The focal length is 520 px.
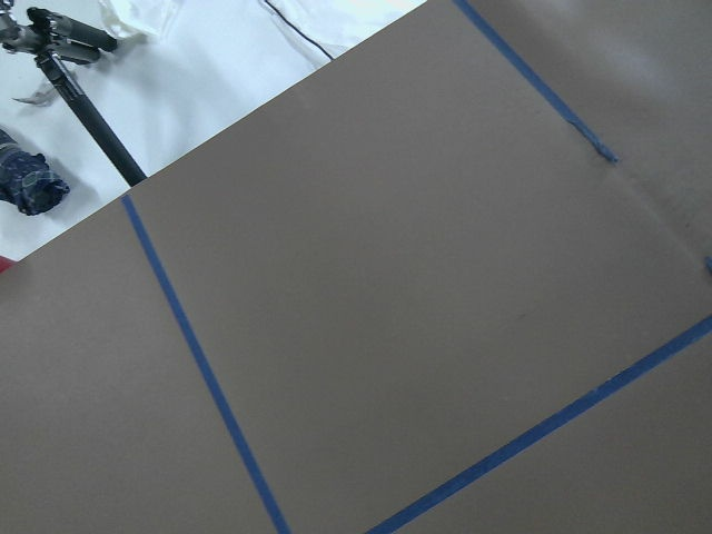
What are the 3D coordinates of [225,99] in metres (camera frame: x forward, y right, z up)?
(0.677, -0.172, 0.223)

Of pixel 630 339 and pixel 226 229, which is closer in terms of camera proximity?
pixel 630 339

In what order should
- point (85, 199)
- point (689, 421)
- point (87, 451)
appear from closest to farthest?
point (689, 421)
point (87, 451)
point (85, 199)

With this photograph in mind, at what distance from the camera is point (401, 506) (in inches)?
15.83

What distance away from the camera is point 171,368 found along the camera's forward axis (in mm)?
472

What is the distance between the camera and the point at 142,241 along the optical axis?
51.7 cm

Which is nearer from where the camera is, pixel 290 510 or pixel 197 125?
pixel 290 510

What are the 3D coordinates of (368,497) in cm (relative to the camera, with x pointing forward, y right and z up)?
(40.8, 1.0, -18.0)

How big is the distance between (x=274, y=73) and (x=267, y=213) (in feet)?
0.870

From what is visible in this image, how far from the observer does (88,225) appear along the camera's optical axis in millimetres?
535

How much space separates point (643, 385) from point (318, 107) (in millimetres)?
382

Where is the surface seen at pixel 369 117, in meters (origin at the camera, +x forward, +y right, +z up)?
(0.507, 0.013, 0.150)

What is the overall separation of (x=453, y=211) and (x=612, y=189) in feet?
0.441

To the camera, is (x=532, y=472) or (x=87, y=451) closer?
(x=532, y=472)

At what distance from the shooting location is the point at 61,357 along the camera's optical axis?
49.7 centimetres

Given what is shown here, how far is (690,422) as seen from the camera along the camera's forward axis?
380 millimetres

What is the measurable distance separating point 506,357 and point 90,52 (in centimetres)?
68.5

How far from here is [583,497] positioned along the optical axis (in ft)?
1.246

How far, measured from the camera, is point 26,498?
463 millimetres

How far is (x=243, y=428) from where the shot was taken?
443 mm

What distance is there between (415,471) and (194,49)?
61.4 centimetres

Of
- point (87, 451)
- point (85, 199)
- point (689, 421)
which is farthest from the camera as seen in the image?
point (85, 199)

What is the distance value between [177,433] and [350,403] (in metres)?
0.157
